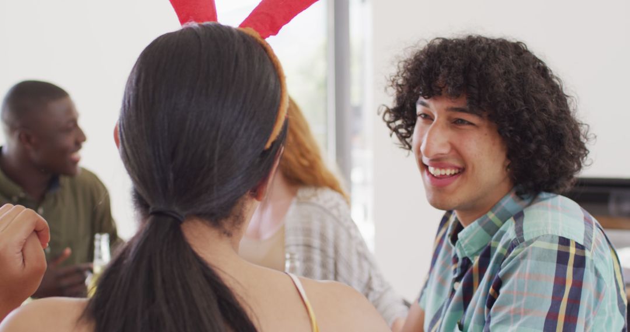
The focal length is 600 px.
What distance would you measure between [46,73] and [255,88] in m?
2.29

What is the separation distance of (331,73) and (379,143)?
675 mm

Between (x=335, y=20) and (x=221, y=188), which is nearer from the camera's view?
(x=221, y=188)

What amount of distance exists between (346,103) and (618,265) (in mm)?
2660

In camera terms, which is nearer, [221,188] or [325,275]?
[221,188]

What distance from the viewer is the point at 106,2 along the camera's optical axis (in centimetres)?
286

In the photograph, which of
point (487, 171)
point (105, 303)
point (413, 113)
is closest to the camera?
point (105, 303)

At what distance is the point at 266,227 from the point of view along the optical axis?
75.5 inches

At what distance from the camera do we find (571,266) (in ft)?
3.53

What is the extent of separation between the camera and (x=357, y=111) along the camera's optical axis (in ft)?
12.7

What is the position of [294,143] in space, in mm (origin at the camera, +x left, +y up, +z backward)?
(66, 73, -1960)

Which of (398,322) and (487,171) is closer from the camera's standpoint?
(487,171)

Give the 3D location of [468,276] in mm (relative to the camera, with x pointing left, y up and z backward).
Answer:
(-329, -239, -1291)

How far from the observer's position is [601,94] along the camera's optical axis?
110 inches

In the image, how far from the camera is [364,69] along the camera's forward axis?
3.82m

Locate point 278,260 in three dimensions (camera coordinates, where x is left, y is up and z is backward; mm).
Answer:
(112, -292, -1854)

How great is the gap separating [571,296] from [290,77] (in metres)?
2.86

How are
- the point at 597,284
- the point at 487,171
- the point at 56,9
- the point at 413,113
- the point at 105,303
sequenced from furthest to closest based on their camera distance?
the point at 56,9
the point at 413,113
the point at 487,171
the point at 597,284
the point at 105,303

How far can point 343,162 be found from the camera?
12.7 feet

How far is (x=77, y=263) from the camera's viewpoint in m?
2.11

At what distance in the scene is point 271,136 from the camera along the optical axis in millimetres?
764

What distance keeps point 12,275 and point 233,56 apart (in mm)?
456

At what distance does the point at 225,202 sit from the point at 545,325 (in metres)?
0.65
